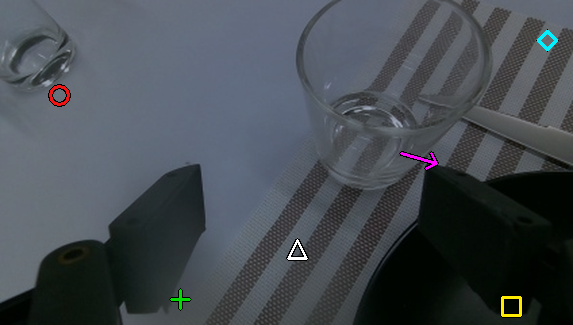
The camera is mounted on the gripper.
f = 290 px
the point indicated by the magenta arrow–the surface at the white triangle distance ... 0.101 m
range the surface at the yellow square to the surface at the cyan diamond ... 0.224 m
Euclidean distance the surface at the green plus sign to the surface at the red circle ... 0.203 m
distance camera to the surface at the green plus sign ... 0.172 m
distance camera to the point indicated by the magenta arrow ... 0.181 m
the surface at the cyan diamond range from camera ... 0.204 m
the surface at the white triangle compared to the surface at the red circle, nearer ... the surface at the white triangle
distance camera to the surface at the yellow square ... 0.065 m
